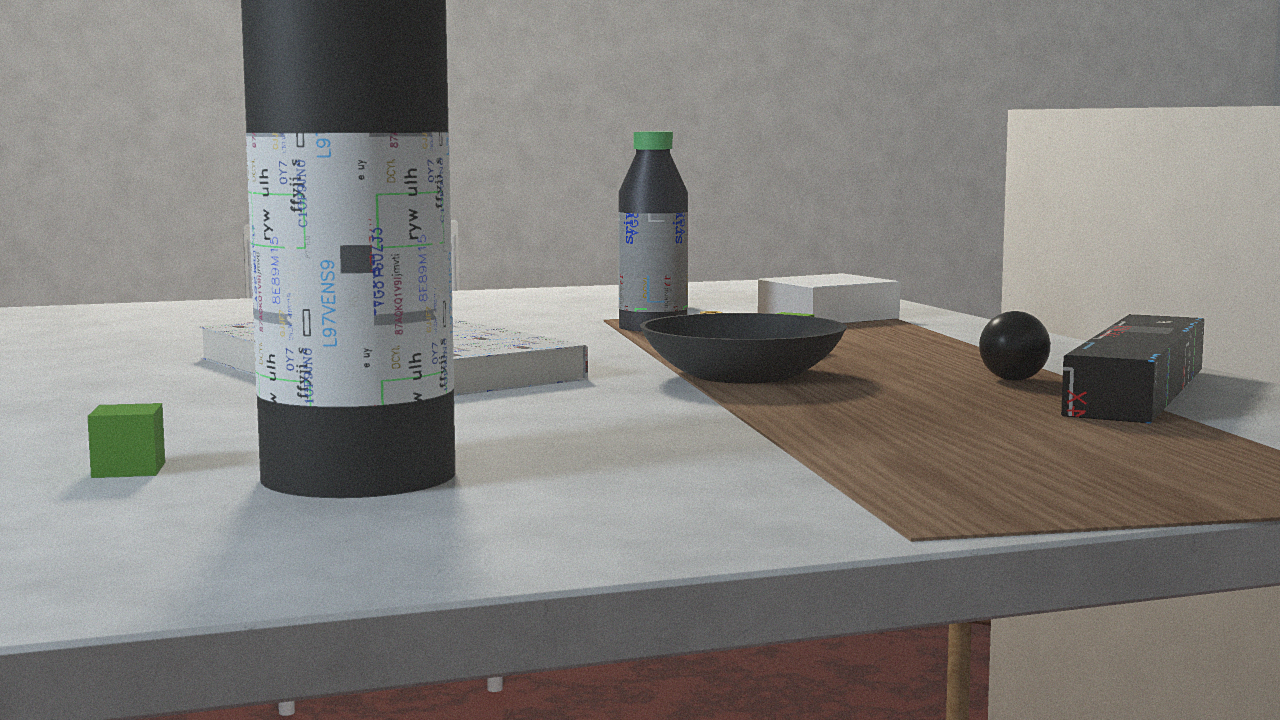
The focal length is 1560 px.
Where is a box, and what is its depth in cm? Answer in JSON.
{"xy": [1132, 368], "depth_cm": 82.0}
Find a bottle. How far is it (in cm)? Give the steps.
Pixel: (652, 234)
Endpoints: (618, 231), (687, 231)
Apparent span = 687 - 618 = 69 px
Real span ≈ 5.2 cm
Distance = focal length · real span / apparent span = 1560 · 5.2 / 69 = 117.6 cm
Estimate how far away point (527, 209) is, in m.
4.215
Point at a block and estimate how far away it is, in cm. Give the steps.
Pixel: (126, 440)
Endpoints: (89, 441), (163, 439)
Apparent span = √((163 - 89)² + (441 - 439)²) = 74 px
Real span ≈ 3.2 cm
Distance = focal length · real span / apparent span = 1560 · 3.2 / 74 = 67.5 cm
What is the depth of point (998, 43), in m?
4.569
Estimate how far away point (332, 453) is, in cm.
66.5
